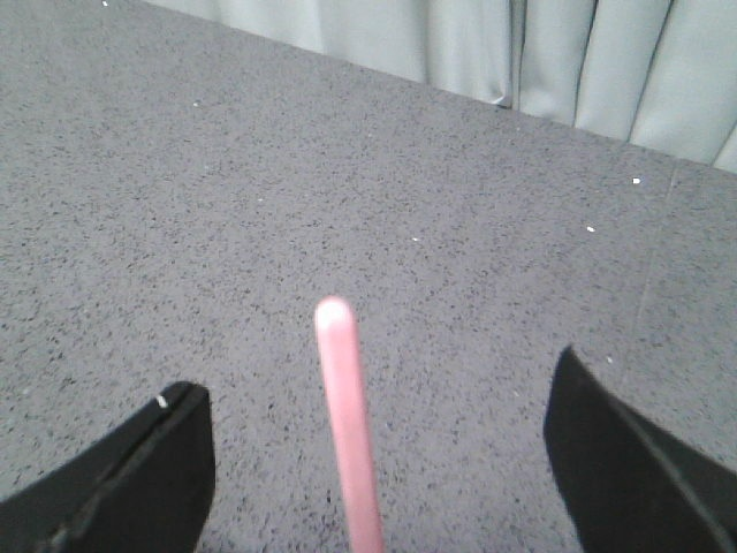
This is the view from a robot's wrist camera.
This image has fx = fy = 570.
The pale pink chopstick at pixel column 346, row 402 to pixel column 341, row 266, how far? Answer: About 28.6cm.
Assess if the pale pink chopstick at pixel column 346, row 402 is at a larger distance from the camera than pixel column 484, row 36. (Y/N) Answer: N.
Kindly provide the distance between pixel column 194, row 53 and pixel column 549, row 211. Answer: About 39.2cm.
